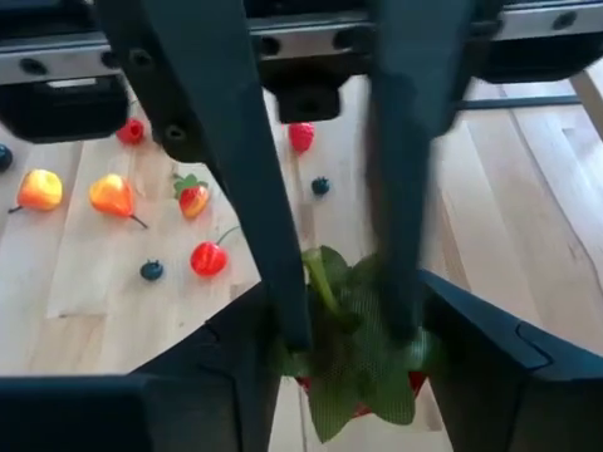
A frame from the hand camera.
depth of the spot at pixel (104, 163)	14.1 in.
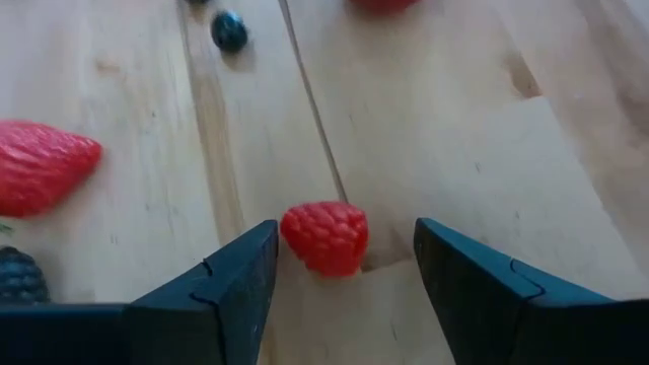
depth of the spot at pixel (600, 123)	4.8 in.
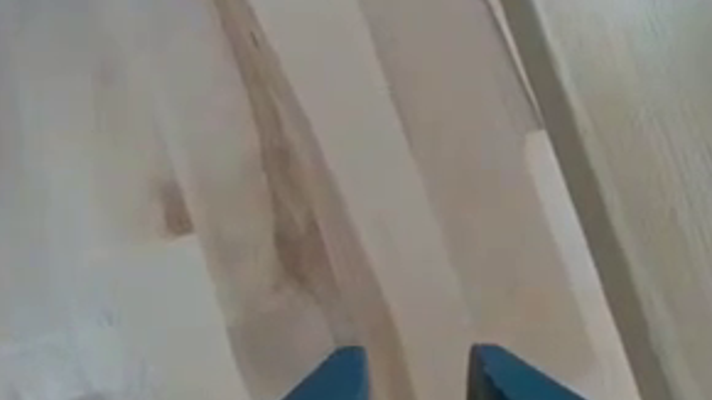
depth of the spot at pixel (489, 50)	13.0 in.
